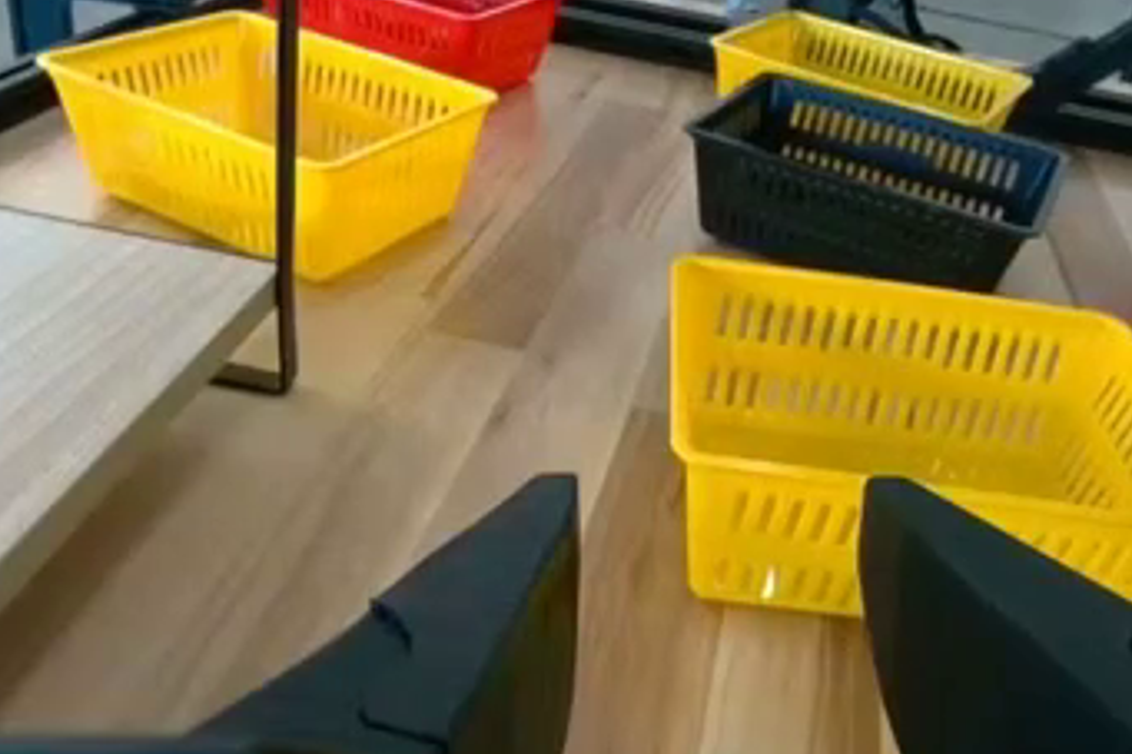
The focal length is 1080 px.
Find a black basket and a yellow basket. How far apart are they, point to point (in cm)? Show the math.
Black basket: pixel (851, 184), depth ≈ 43.8 cm
Yellow basket: pixel (851, 380), depth ≈ 36.9 cm
Gap across the image ≈ 7.8 cm
Depth gap = 43.8 − 36.9 = 6.9 cm
Distance = √(gap across the image² + depth gap²) = √(7.8² + 6.9²) = 10.4 cm
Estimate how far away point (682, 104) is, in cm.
64.7
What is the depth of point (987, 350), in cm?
35.8
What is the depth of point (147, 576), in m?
0.279
